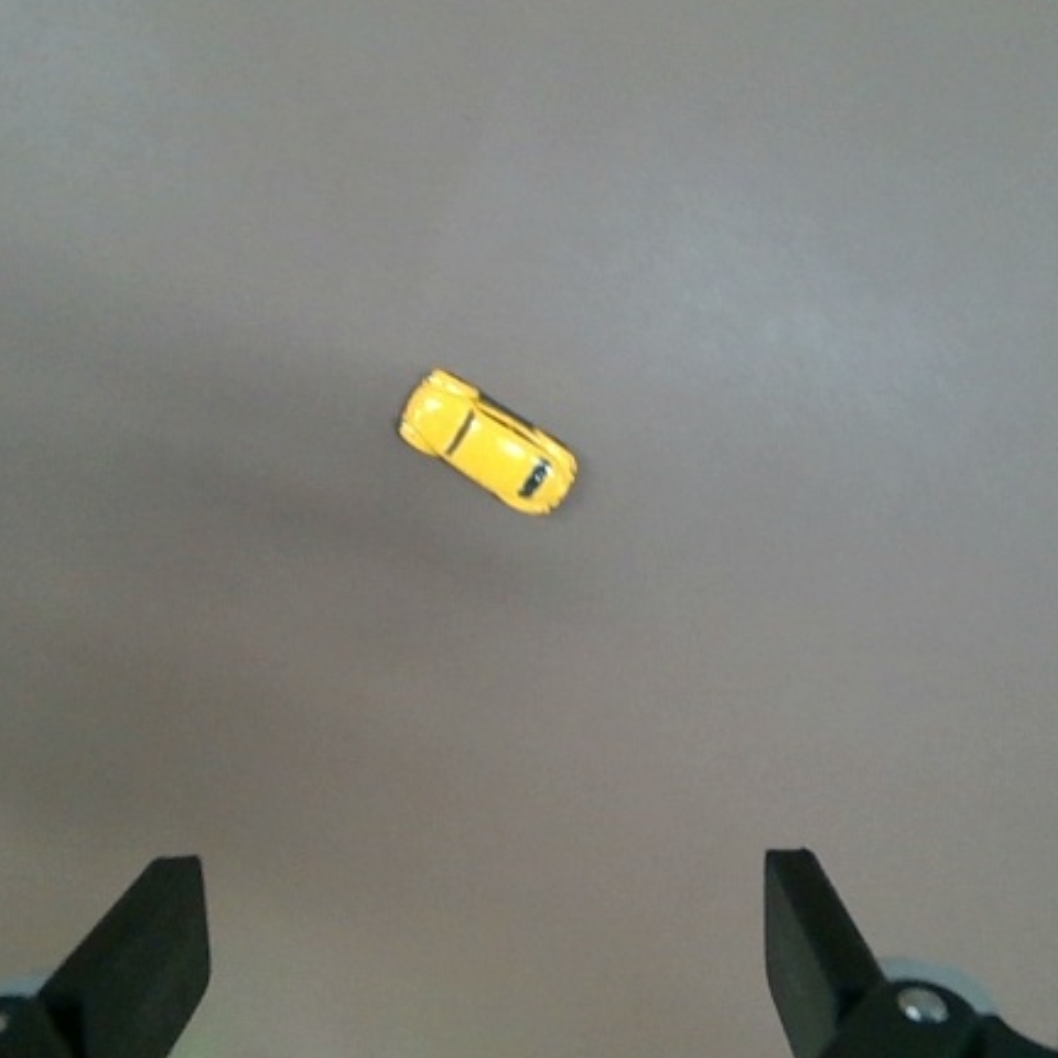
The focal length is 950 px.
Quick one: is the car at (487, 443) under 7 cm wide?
Yep.
